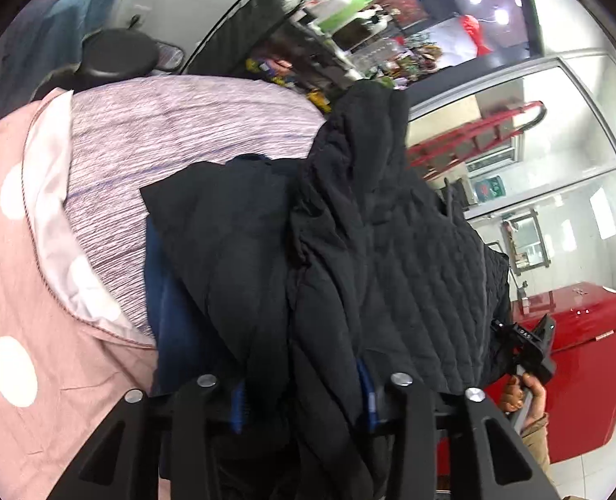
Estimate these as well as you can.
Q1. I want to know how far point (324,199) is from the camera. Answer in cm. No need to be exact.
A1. 10 centimetres

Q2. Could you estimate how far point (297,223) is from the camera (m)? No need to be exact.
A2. 0.10 metres

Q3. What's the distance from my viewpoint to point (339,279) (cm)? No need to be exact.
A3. 9 centimetres

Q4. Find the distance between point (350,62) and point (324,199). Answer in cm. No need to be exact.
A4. 63 centimetres

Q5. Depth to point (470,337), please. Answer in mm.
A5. 159 millimetres

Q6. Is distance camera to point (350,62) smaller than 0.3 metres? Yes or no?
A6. No

